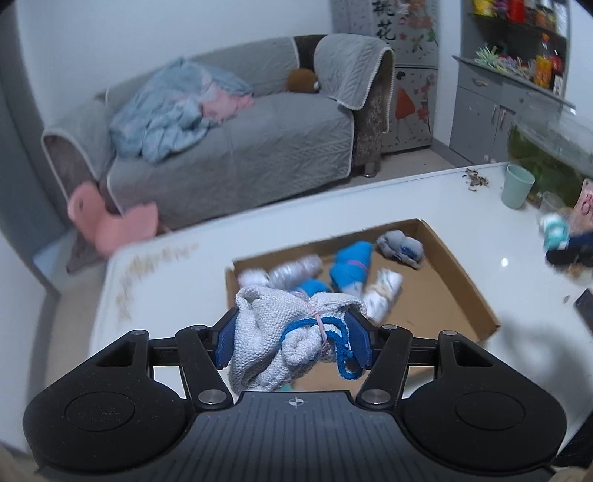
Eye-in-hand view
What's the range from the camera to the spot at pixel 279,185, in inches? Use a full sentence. From the lens, the spot at pixel 279,185 is about 49.1 inches away.
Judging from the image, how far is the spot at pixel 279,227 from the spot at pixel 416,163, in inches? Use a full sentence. Measured point to point, the spot at pixel 279,227 and the spot at pixel 416,163 are 52.7 inches apart.
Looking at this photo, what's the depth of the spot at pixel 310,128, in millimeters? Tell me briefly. The spot at pixel 310,128 sits 1108 millimeters from the camera.
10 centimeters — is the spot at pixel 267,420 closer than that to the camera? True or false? True
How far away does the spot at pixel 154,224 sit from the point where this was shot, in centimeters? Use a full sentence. The distance from the camera to the spot at pixel 154,224 is 98.1 centimeters.
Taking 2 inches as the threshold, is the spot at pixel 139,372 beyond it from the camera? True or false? True
